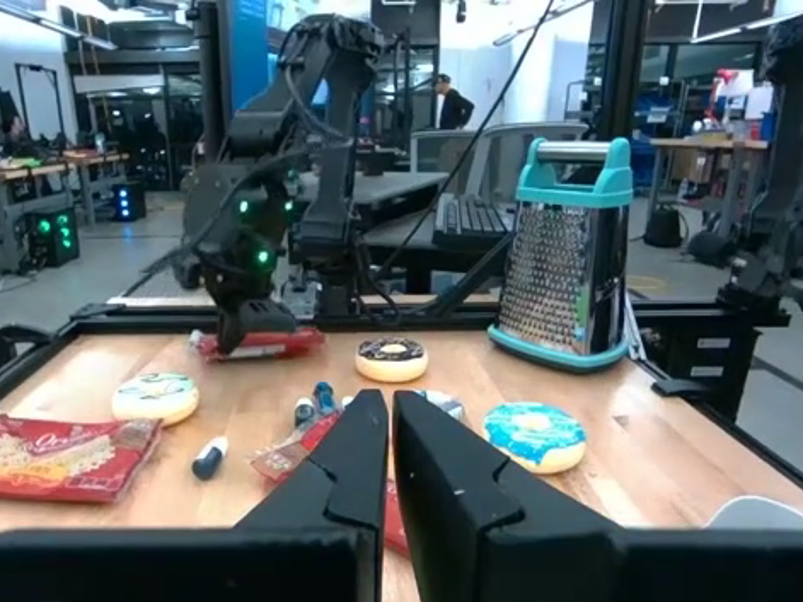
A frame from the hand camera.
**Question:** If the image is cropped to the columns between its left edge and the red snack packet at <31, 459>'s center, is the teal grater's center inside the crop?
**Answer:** no

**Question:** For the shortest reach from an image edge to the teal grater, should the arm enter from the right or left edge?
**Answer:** right

